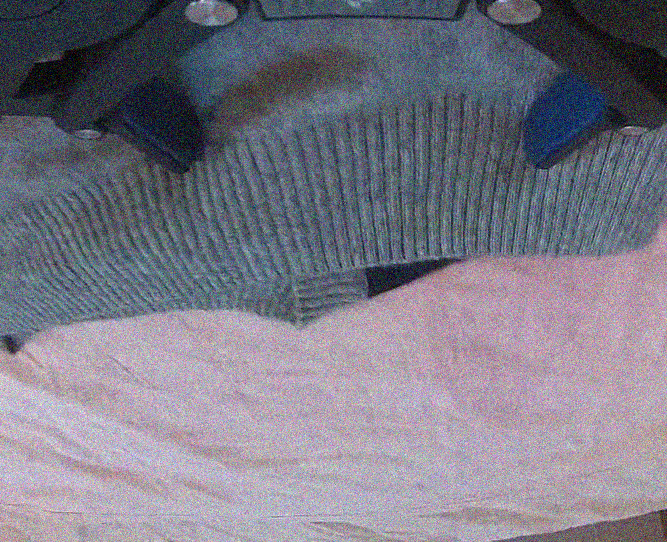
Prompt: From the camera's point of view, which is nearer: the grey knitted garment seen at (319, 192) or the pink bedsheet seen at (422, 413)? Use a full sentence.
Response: When the grey knitted garment seen at (319, 192) and the pink bedsheet seen at (422, 413) are compared by distance to the camera, the closer is the grey knitted garment.

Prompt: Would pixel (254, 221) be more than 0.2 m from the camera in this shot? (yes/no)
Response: no

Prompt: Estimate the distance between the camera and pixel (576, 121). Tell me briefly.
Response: Pixel (576, 121) sits 0.102 m from the camera.

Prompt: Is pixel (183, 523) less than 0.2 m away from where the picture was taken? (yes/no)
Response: no

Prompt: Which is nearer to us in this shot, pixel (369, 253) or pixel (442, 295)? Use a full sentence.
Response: In the comparison between pixel (369, 253) and pixel (442, 295), the closer to the camera is pixel (369, 253).

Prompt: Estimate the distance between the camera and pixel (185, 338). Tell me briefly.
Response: The camera is separated from pixel (185, 338) by 0.220 m.

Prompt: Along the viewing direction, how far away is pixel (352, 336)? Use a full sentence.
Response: The distance between the camera and pixel (352, 336) comes out to 0.215 m.

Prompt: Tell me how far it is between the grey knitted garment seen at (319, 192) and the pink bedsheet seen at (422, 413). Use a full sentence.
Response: From the grey knitted garment seen at (319, 192) to the pink bedsheet seen at (422, 413) it is 0.158 m.

